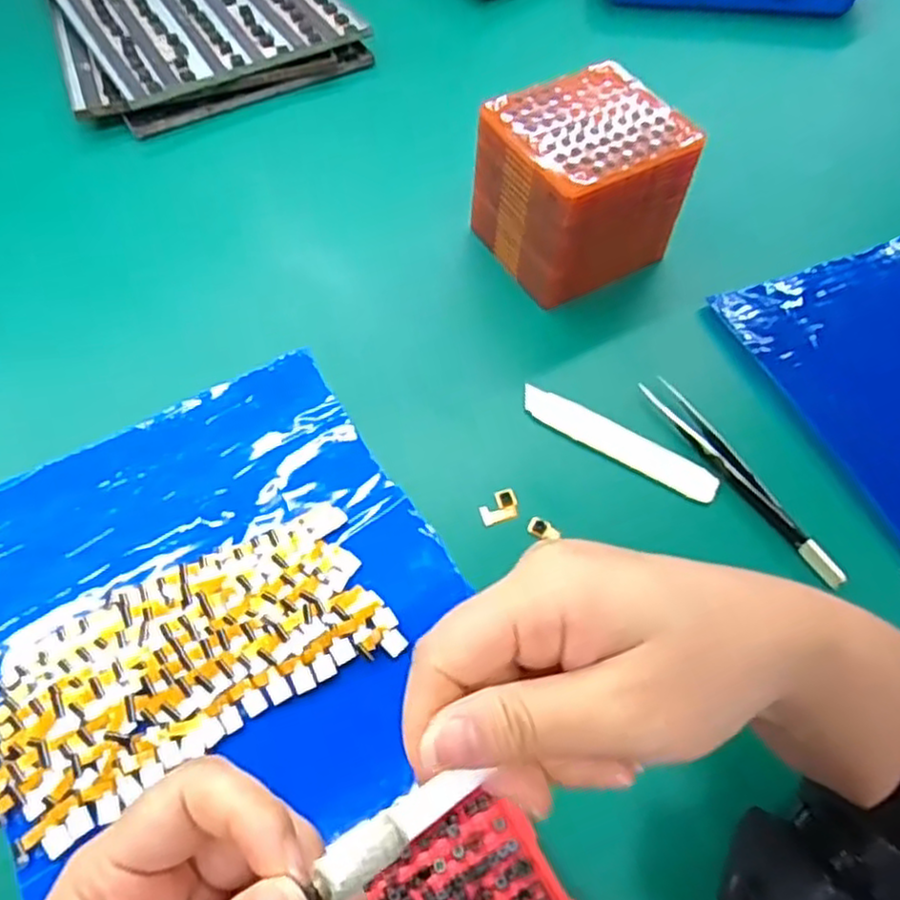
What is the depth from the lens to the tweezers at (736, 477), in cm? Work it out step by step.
Opposite edges: (645, 385), (840, 587)
Actual size across the line of sight ≈ 13.4 cm
Size in the image = sqrt((840 - 645)^2 + (587 - 385)^2) = 281 px
Focal length ≈ 720 px
Depth = focal length * actual size / size in the image = 720 * 13.4 / 281 = 34.3 cm
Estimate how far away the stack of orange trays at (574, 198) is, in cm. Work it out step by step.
Opposite edges: (588, 66), (588, 293)
Actual size across the line of sight ≈ 12.8 cm
Size in the image = 293 - 66 = 227 px
Depth = focal length * actual size / size in the image = 720 * 12.8 / 227 = 40.6 cm
